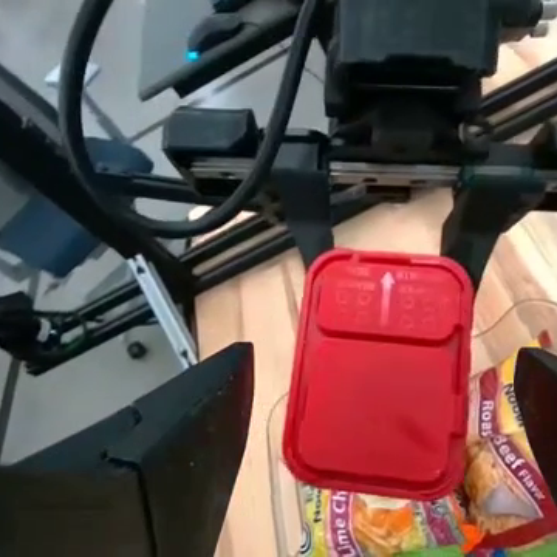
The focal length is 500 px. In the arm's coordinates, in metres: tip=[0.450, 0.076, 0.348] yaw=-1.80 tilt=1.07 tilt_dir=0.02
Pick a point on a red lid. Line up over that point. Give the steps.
Red lid: at (379, 372)
Going straight down, the gripper lands at: (424, 410)
Error right in the picture ≈ -0.010 m
Error up in the picture ≈ 0.010 m
Picture right, in the arm's axes = (cos(yaw), sin(yaw)) = (cos(-1.80), sin(-1.80)) = (-0.227, -0.974)
Picture up, in the arm's axes = (-sin(yaw), cos(yaw)) = (0.974, -0.227)
Move = error right × picture right + error up × picture up = -0.010 × (-0.227, -0.974) + 0.010 × (0.974, -0.227) = (0.012, 0.007) m
Goal = tip + move = (0.450, 0.076) + (0.012, 0.007) = (0.462, 0.083) m
Length of the move = √(0.012² + 0.007²) = 0.014 m
Already lined up (within 0.02 m)? 0.014 < 0.02, so yes
